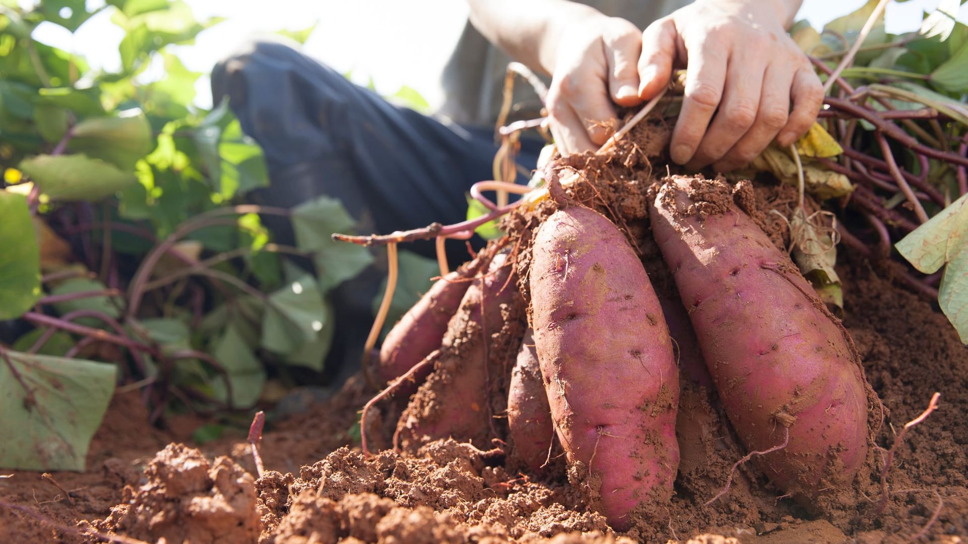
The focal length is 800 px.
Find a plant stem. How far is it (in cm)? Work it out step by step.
Location: (428, 231)
Endpoints: (335, 239), (517, 204)
Apparent span = √((517 − 335)² + (239 − 204)²) = 185 px
True span ≈ 10.9 cm
Distance = focal length × true span / apparent span = 800 × 10.9 / 185 = 47.1 cm
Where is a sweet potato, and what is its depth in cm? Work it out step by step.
Location: (764, 340)
Endpoints: (679, 177), (842, 485)
Apparent span = √((842 − 679)² + (485 − 177)²) = 348 px
True span ≈ 17.1 cm
Distance = focal length × true span / apparent span = 800 × 17.1 / 348 = 39.3 cm
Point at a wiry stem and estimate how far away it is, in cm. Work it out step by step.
Location: (380, 313)
Endpoints: (367, 381), (396, 245)
Apparent span = √((396 − 367)² + (381 − 245)²) = 139 px
True span ≈ 8.9 cm
Distance = focal length × true span / apparent span = 800 × 8.9 / 139 = 51.2 cm
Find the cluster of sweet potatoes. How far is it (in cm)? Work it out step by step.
Location: (631, 356)
Endpoints: (387, 337), (859, 368)
Apparent span = √((859 − 387)² + (368 − 337)²) = 473 px
True span ≈ 23.6 cm
Distance = focal length × true span / apparent span = 800 × 23.6 / 473 = 39.9 cm
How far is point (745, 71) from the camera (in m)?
0.437
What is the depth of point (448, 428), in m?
0.465
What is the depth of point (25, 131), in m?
0.699
